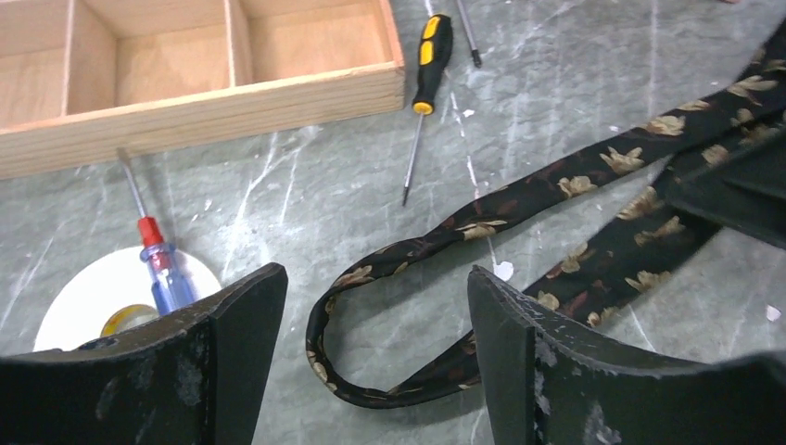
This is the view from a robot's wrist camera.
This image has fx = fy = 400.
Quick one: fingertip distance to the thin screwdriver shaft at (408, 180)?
~0.149 metres
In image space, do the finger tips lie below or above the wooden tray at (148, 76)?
below
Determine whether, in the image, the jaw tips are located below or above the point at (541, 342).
above
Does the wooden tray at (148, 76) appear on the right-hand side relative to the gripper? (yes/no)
no
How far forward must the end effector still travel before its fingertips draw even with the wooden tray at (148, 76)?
~0.210 metres
